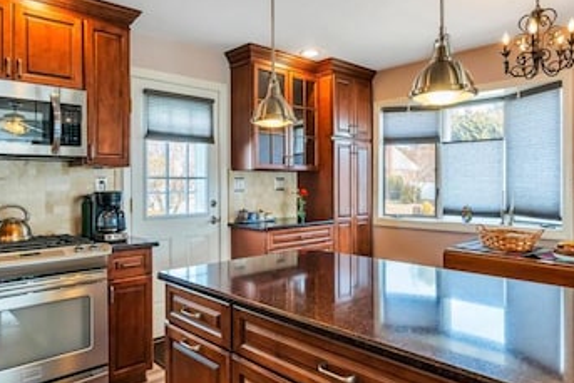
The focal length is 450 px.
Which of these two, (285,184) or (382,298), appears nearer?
(382,298)

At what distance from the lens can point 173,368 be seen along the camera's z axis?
6.07ft

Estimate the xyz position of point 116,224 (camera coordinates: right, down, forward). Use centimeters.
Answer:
(-118, 23, 305)

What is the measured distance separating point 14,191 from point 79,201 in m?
0.42

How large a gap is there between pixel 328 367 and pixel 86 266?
178cm

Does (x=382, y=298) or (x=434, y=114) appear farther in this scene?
(x=434, y=114)

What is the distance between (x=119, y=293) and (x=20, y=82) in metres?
1.38

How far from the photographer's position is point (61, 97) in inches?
107

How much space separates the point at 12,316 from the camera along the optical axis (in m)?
2.27

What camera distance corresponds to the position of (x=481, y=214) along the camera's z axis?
4196 mm

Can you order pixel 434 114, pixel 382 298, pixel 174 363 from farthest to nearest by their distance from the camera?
1. pixel 434 114
2. pixel 174 363
3. pixel 382 298

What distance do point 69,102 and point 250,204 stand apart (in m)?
1.97

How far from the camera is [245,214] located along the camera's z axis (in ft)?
13.7

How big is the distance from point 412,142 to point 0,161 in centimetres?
364

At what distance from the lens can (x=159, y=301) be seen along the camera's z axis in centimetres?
360

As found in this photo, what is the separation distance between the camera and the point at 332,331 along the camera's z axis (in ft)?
3.95

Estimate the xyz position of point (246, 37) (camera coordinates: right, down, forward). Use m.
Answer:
(-0.34, -1.28, 3.71)

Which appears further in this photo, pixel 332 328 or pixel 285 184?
pixel 285 184

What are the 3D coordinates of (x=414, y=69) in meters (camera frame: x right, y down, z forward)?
(1.26, -1.23, 4.52)

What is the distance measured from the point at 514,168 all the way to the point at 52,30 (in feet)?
12.2

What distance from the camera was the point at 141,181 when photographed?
354 cm

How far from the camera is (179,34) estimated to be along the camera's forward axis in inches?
140

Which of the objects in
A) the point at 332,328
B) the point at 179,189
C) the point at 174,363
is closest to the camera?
the point at 332,328
